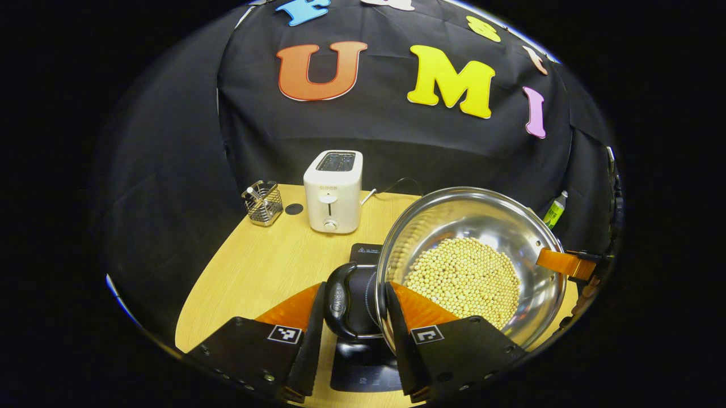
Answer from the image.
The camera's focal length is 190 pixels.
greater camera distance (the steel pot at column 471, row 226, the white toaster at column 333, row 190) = The white toaster.
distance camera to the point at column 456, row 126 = 52.0 cm.
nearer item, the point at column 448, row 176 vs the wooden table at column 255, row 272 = The wooden table at column 255, row 272.
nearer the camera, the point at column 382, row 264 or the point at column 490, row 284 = The point at column 382, row 264.
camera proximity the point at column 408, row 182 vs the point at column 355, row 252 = The point at column 355, row 252.
